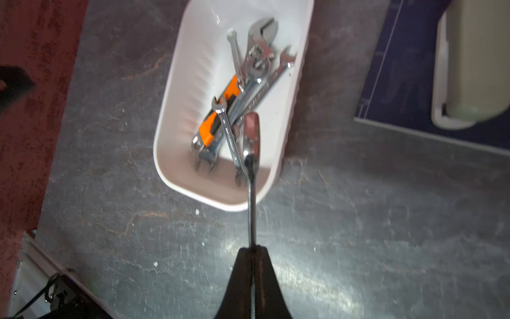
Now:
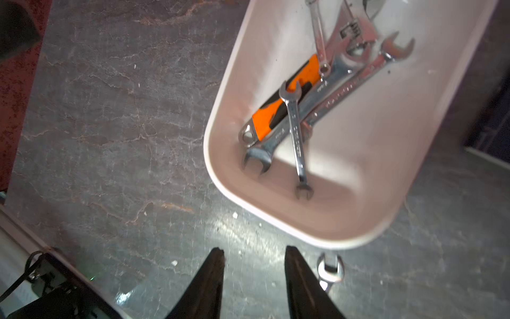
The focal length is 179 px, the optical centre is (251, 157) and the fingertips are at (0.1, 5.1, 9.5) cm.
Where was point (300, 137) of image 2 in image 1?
[232, 137]
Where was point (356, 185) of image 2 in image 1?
[276, 165]
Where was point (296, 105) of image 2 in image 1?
[225, 113]
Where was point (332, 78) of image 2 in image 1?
[248, 88]
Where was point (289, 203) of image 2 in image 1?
[233, 191]
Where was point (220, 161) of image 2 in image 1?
[173, 166]
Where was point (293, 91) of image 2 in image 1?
[220, 103]
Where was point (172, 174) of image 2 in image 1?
[150, 187]
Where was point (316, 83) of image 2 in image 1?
[239, 94]
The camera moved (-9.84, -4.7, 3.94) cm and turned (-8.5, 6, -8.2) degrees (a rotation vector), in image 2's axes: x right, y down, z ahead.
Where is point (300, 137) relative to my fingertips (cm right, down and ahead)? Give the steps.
Match in image 1: (232, 137)
Lens distortion: small
Corrected for the turn = (232, 137) rotated by (8.5, -6, 8.2) degrees = (217, 105)
Disparity in x = 217 - 300 = -83 px
Pixels from centre = 217 - 251 = -34 px
Depth = (focal length * move right - pixels from centre * move ahead) / disparity = (179 * (-9.84) - (-34) * 3.94) / (-83) = (-1761.36 - (-133.96)) / (-83) = -1627.4 / (-83) = 19.6 cm
Right of the camera = (x - centre x) * depth / focal length = (300 - 251) * 19.6 / 179 = 5.4 cm
Down from the camera = (y - centre y) * depth / focal length = (137 - 157) * 19.6 / 179 = -2.2 cm
From the fingertips = (right, down, depth) - fingertips = (5.4, -2.2, 19.6) - (0.1, 5.1, 9.5) = (5.3, -7.3, 10.1) cm
If I closed now, would that point be between the fingertips? no
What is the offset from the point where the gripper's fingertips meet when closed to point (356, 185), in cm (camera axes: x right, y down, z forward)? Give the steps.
Match in image 1: (276, 165)
Lens distortion: small
Corrected for the turn = (276, 165) rotated by (8.5, -6, 8.2) degrees = (258, 141)
Disparity in x = 258 - 356 = -98 px
Pixels from centre = 258 - 251 = 7 px
Depth = (focal length * move right - pixels from centre * move ahead) / disparity = (179 * (-9.84) - 7 * 3.94) / (-98) = (-1761.36 - 27.58) / (-98) = -1788.94 / (-98) = 18.3 cm
Right of the camera: about 10.8 cm
Down from the camera: about 2.6 cm
From the fingertips = (right, down, depth) - fingertips = (10.8, 2.6, 18.3) - (0.1, 5.1, 9.5) = (10.7, -2.5, 8.8) cm
If I closed now, would that point be between the fingertips? no
